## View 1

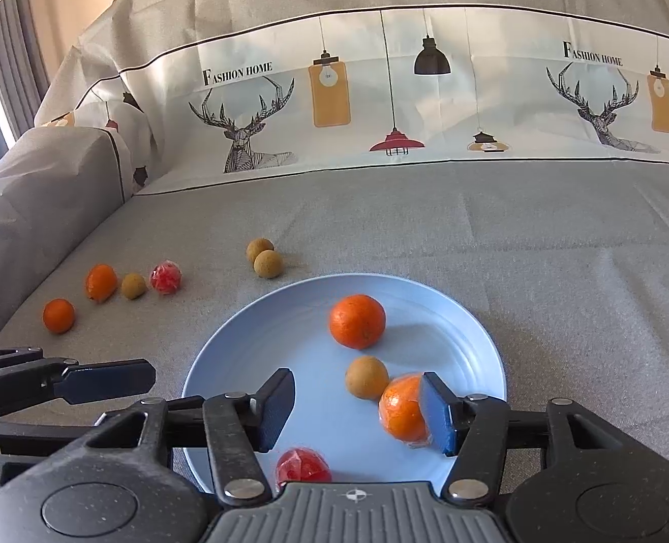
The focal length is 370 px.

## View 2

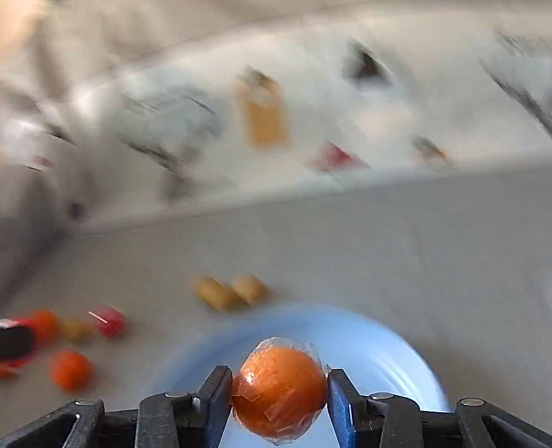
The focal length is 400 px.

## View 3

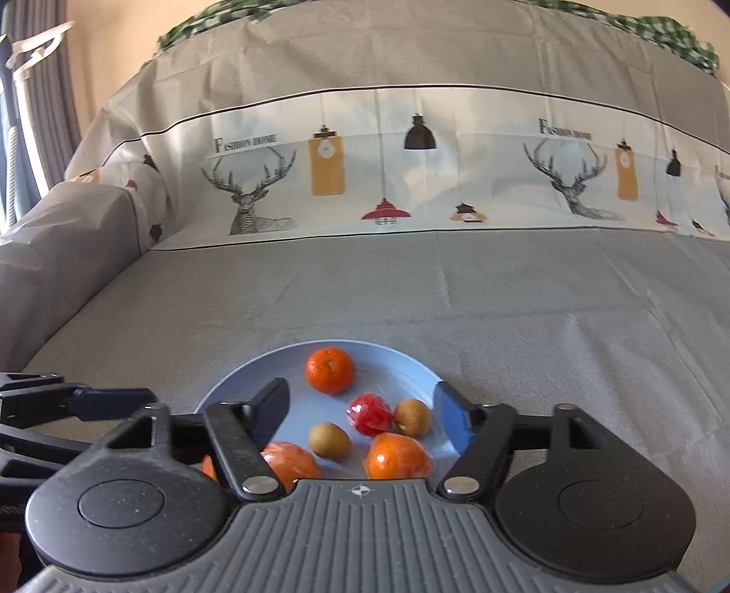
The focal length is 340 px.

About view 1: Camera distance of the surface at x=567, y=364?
Roughly 22.2 centimetres.
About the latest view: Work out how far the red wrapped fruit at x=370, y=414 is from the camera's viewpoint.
Roughly 22.3 centimetres.
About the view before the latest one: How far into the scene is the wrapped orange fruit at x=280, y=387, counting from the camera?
It's roughly 12.0 centimetres from the lens.
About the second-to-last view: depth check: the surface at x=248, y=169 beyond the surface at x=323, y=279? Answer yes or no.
yes
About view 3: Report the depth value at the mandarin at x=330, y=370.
Somewhere near 25.9 centimetres.
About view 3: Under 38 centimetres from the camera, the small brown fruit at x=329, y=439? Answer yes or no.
yes
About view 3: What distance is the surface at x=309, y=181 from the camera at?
About 59.2 centimetres.
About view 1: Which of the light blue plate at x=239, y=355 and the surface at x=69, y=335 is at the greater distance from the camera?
The surface at x=69, y=335, by depth.
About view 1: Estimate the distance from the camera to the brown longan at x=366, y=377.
Maybe 22.1 centimetres.
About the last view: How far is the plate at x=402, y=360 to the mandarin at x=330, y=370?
5.7 centimetres
